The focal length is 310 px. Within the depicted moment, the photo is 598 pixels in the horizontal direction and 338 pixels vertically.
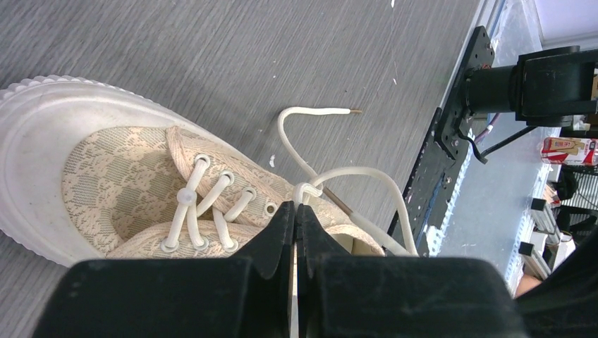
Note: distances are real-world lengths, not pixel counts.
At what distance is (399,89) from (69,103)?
31.8cm

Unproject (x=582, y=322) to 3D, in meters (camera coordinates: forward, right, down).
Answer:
(0.103, 0.097, 0.052)

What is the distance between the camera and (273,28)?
0.240m

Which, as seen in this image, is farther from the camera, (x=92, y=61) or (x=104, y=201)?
(x=92, y=61)

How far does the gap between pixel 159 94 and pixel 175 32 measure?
0.136 feet

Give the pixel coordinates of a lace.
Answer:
[353, 170]

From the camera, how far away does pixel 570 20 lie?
59.1 centimetres

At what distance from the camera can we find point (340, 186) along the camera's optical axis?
308 millimetres

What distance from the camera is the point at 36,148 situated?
0.393ft

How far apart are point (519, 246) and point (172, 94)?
0.822 metres

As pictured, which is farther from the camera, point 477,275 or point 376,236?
point 376,236

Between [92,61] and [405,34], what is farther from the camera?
[405,34]

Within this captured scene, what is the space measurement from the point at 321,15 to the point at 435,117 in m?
0.227

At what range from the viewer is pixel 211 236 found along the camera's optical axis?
0.546 feet

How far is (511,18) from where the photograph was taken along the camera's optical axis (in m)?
0.534

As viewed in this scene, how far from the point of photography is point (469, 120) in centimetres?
44.9

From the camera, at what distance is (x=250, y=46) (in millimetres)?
229

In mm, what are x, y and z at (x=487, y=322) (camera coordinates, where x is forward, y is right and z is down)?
(30, 19, 15)
